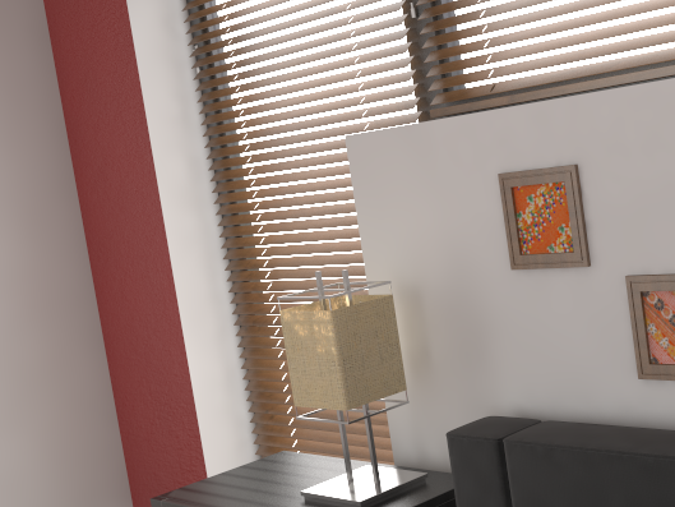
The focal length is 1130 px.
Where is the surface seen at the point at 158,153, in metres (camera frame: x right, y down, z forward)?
(-0.54, -0.30, 3.50)

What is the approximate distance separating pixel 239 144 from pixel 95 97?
0.50 m

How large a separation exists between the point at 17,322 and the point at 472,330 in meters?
1.83

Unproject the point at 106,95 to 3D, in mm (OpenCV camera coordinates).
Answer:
(-715, -493, 3632)

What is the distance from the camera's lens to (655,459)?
1898 mm

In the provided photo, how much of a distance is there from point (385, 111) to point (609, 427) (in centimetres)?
115

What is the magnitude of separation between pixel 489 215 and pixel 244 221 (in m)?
1.28

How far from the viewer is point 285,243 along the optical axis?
11.0 feet

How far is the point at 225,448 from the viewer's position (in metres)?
3.61

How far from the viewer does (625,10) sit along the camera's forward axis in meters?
2.34

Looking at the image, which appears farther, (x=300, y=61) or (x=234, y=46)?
(x=234, y=46)

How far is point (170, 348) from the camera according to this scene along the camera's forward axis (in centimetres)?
360

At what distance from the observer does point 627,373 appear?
7.04ft

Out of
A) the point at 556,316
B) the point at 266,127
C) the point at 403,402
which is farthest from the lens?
the point at 266,127

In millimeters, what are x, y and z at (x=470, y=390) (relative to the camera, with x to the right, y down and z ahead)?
(293, 302, 2479)

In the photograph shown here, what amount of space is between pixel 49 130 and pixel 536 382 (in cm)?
212

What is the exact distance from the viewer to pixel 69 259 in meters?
3.85

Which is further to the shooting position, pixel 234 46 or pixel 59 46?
pixel 59 46

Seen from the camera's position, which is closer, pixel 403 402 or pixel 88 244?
pixel 403 402

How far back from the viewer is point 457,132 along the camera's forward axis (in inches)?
93.8

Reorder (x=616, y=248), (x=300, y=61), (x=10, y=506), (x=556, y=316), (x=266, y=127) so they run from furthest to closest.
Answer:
(x=10, y=506)
(x=266, y=127)
(x=300, y=61)
(x=556, y=316)
(x=616, y=248)

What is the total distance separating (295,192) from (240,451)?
907 mm

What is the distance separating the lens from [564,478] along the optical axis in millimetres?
2062
